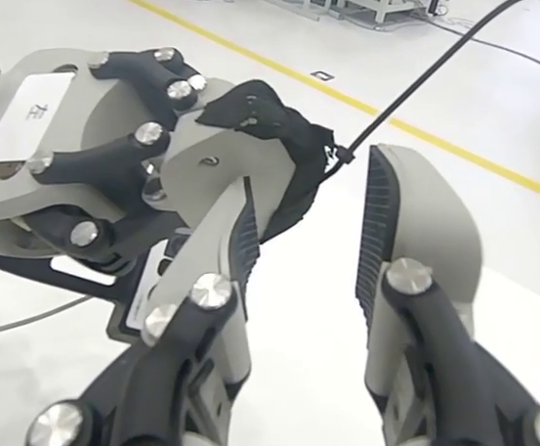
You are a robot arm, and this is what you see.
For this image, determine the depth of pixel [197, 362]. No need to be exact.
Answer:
about 8 centimeters
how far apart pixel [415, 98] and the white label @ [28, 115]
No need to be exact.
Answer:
about 267 centimeters
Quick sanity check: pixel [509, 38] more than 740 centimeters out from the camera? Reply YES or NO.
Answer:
NO
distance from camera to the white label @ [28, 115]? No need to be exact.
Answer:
about 15 centimeters
